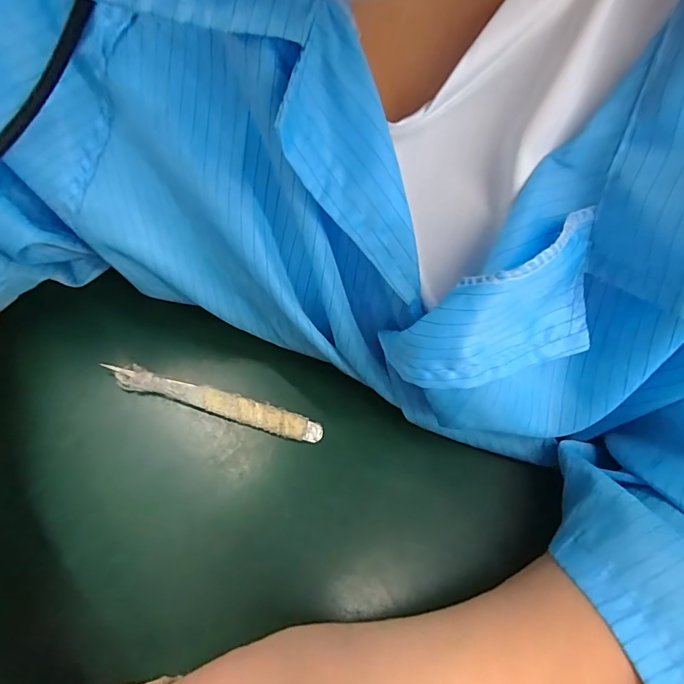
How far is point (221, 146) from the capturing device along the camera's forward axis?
0.570ft

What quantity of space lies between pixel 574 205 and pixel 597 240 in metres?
0.015

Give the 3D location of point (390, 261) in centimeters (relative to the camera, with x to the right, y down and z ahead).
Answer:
(1.8, -3.1, 16.1)

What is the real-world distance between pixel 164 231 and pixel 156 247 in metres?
0.010

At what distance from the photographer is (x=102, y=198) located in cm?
20.2

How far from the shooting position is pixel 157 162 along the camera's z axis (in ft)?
0.633

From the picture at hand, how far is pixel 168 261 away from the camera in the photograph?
0.219 m

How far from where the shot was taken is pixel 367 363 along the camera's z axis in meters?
0.202

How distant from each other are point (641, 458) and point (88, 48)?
288mm

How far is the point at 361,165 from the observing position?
0.486 feet

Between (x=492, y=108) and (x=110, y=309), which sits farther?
(x=110, y=309)

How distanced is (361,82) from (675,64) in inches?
3.62

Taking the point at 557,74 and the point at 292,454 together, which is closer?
the point at 557,74

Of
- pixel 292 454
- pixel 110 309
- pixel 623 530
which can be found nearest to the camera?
pixel 623 530

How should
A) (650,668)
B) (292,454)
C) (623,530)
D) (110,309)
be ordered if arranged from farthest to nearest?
1. (292,454)
2. (110,309)
3. (623,530)
4. (650,668)

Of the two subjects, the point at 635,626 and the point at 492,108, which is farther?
the point at 492,108

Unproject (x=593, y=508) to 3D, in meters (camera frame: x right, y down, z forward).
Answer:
(0.100, 0.067, 0.169)

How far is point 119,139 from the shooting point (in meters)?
0.192

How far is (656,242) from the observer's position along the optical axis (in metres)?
0.131

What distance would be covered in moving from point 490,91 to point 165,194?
5.83 inches

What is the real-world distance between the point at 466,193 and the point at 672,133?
6.6cm

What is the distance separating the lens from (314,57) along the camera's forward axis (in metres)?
0.136

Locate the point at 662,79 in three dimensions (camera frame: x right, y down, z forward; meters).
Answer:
(0.095, -0.078, 0.125)
